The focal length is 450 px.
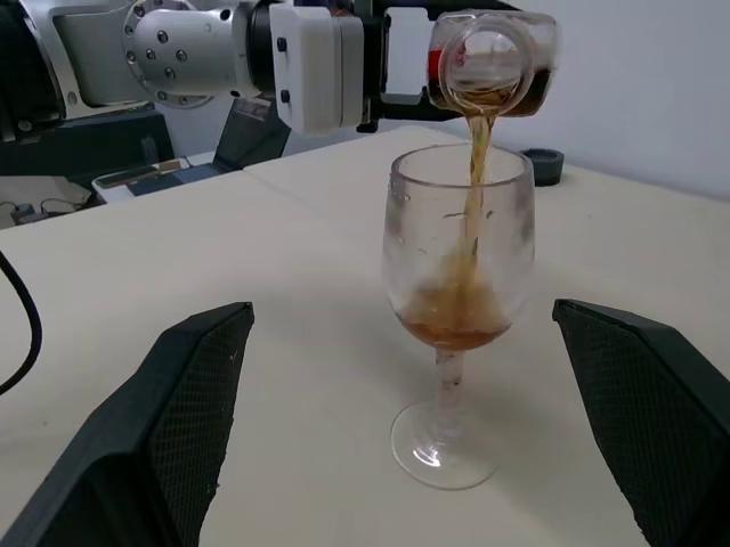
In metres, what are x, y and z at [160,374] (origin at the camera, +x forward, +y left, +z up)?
(0.067, 0.030, -0.015)

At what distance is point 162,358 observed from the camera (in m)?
0.070

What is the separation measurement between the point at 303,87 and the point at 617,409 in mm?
159

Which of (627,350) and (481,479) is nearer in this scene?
(627,350)

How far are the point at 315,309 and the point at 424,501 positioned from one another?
19.7 centimetres

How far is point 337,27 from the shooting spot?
0.175 m

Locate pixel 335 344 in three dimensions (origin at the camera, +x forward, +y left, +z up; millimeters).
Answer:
(358, 18, -57)

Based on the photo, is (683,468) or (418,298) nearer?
(683,468)

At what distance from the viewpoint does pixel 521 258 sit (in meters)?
0.201

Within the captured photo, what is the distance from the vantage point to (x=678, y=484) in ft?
0.212

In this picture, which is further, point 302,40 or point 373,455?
point 373,455

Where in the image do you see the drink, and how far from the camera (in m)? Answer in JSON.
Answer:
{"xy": [470, 194], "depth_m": 0.174}

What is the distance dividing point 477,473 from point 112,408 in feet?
0.780

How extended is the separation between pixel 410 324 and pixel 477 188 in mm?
74

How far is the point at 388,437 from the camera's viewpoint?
280mm

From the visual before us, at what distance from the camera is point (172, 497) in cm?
6.2

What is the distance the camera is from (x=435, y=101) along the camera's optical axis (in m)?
0.200

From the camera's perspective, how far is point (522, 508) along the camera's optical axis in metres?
0.235
